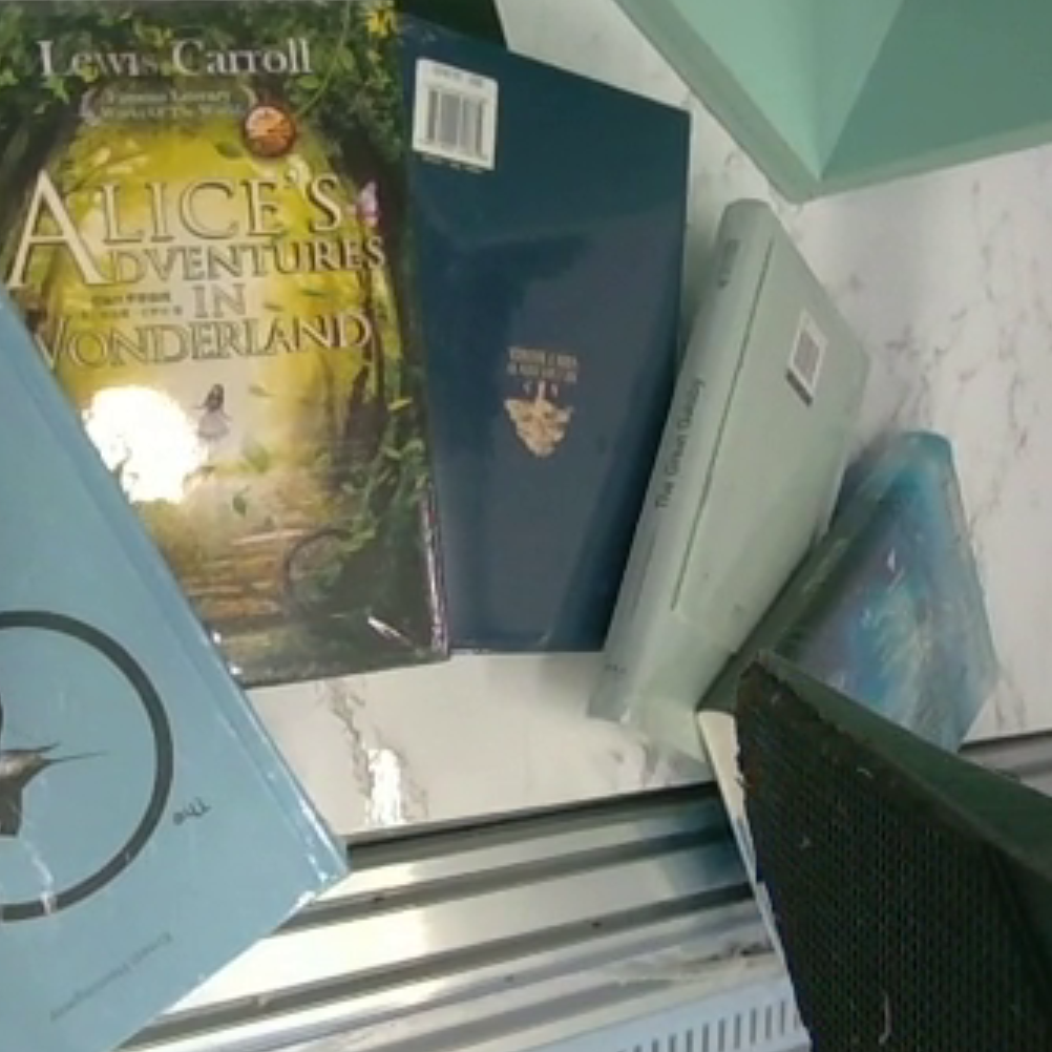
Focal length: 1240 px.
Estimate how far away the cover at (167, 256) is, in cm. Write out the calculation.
Physical size: about 18.4 cm
Edge pixels: (149, 5), (193, 602)
Apparent size = sqrt((193 - 149)^2 + (602 - 5)^2) = 599 px
Depth = focal length * physical size / apparent size = 1240 * 18.4 / 599 = 38.1 cm
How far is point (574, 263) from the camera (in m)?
0.461
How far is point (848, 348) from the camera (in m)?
0.569
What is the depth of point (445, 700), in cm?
48.7
